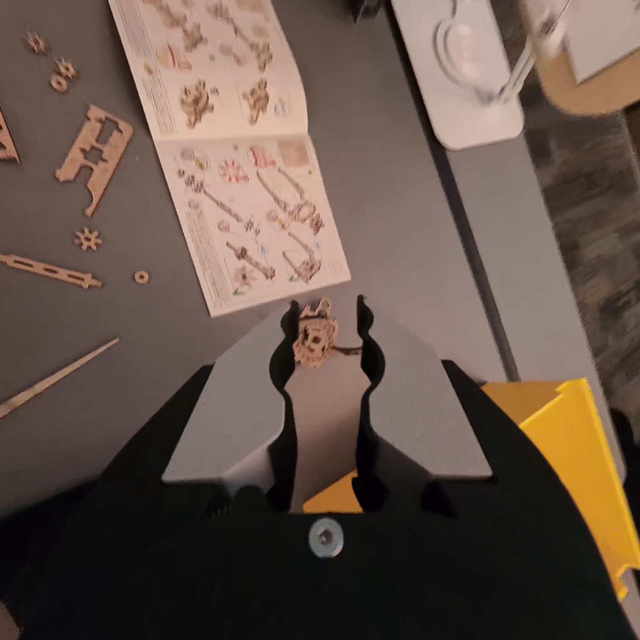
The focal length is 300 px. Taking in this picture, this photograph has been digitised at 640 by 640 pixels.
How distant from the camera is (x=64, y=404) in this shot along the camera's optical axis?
226 millimetres

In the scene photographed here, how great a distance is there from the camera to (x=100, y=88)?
25.2cm

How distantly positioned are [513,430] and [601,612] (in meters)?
0.033

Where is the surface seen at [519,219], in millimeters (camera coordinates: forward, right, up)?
(406, 278, 137)

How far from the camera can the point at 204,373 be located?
9.3 centimetres

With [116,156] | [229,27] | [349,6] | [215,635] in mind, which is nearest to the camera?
[215,635]

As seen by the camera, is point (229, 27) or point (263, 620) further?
point (229, 27)

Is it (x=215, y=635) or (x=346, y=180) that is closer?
(x=215, y=635)

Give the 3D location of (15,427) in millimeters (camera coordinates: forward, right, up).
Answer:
(216, -210, -75)

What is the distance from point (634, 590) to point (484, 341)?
20.32 inches

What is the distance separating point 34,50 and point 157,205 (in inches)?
5.22

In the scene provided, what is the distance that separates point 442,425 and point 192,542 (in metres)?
0.057

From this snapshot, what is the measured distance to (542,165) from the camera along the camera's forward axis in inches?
60.32

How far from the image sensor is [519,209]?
0.408m

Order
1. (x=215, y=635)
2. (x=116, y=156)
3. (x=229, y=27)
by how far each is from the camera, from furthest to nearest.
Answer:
(x=229, y=27), (x=116, y=156), (x=215, y=635)

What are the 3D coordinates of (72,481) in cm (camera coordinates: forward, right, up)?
(22.3, -17.9, -11.8)

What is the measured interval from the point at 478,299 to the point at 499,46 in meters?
0.352

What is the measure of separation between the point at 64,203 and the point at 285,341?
0.789 ft

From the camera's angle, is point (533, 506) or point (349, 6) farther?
point (349, 6)

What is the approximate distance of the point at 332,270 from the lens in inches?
12.01

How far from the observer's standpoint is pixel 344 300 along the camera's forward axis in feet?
1.011

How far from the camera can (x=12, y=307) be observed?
0.726 ft

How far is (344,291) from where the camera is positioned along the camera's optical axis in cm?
30.9
